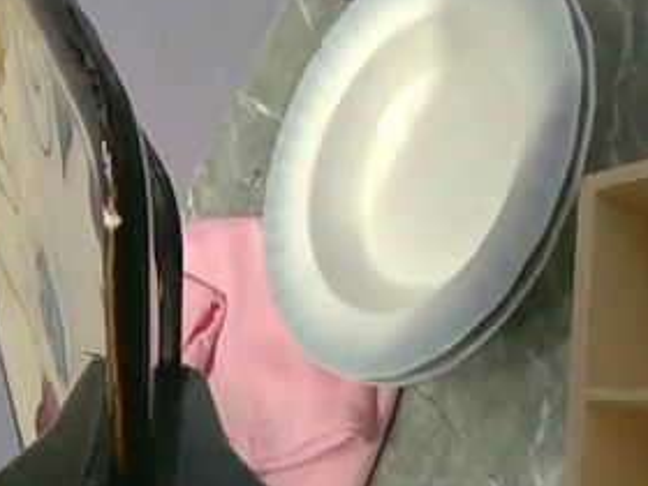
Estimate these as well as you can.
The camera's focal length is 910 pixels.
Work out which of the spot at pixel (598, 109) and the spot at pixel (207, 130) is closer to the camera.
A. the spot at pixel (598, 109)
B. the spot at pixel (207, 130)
A. the spot at pixel (598, 109)

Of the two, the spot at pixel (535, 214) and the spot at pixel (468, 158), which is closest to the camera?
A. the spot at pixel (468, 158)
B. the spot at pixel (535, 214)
B. the spot at pixel (535, 214)

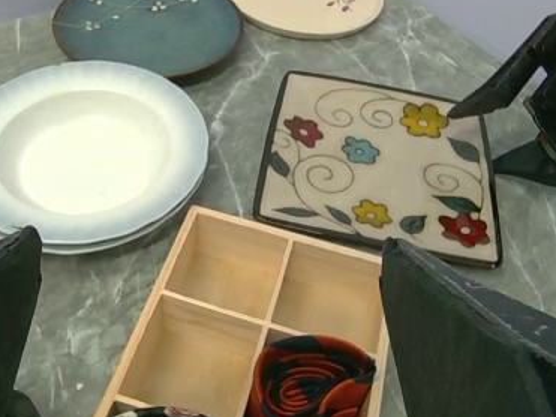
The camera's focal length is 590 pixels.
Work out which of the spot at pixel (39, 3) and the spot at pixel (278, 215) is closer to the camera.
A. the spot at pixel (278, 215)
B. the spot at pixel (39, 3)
A. the spot at pixel (278, 215)

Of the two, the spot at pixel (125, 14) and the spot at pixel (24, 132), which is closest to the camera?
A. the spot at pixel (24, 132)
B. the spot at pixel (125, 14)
A. the spot at pixel (24, 132)

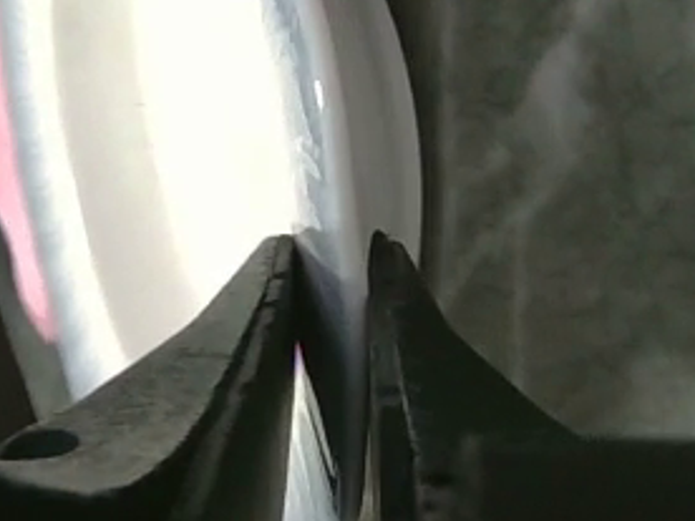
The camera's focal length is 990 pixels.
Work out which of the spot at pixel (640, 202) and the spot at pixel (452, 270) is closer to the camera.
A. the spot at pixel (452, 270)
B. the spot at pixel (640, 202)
B. the spot at pixel (640, 202)

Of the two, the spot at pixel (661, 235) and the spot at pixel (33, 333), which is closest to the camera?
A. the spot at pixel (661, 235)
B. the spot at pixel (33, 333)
A. the spot at pixel (661, 235)

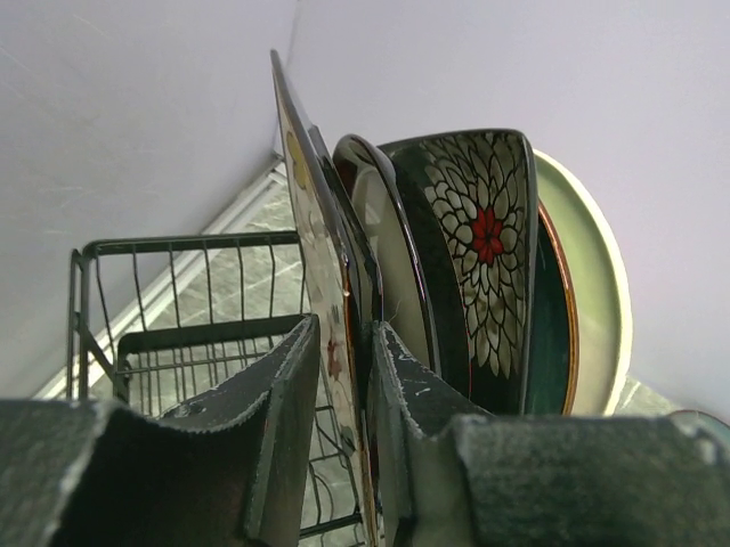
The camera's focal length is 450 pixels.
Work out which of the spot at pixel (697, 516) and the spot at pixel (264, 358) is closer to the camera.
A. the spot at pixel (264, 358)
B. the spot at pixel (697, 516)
B. the spot at pixel (697, 516)

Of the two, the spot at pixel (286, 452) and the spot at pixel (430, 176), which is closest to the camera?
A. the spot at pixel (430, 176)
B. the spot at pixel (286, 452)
B. the spot at pixel (286, 452)

